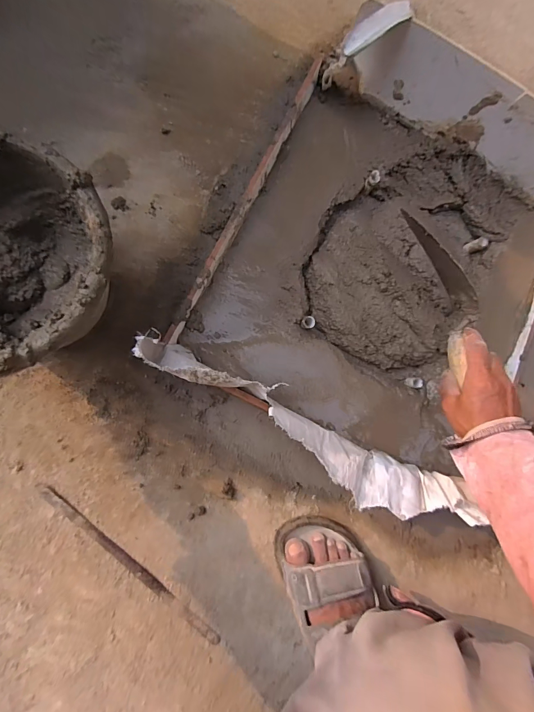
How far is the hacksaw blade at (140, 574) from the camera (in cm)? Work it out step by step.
Opposite edges: (40, 486), (220, 642)
True size ≈ 30.8 cm
Size in the image = √((220 − 40)² + (642 − 486)²) = 238 px
Focal length ≈ 350 px
Depth = focal length × true size / size in the image = 350 × 30.8 / 238 = 45.3 cm
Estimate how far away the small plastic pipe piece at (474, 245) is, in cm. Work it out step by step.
Opposite edges: (463, 251), (489, 240)
True size ≈ 4.7 cm
Size in the image = √((489 − 463)² + (251 − 240)²) = 28 px
Depth = focal length × true size / size in the image = 350 × 4.7 / 28 = 58.8 cm
